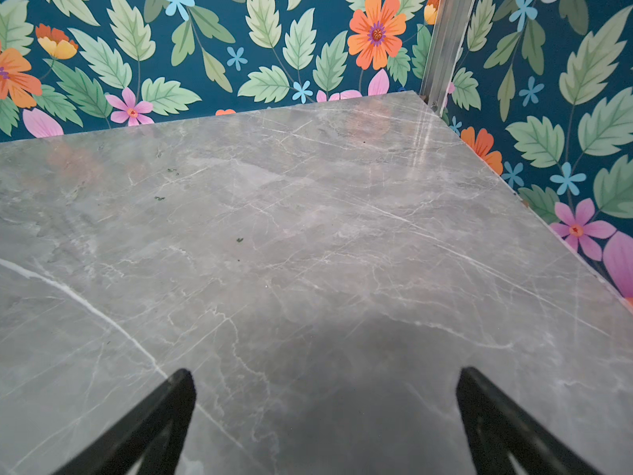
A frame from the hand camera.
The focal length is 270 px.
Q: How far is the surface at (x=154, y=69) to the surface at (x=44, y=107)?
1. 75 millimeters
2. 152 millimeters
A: 2
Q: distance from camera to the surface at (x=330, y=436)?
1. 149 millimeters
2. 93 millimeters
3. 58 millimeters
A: 1
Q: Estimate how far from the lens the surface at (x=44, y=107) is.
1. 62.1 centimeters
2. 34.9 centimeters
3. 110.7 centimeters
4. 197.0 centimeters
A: 2
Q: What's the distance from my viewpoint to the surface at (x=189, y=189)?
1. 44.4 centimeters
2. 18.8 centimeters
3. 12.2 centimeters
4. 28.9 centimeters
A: 4
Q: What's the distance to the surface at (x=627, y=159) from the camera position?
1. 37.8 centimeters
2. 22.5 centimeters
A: 2
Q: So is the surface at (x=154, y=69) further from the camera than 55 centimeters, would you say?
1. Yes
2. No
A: 2
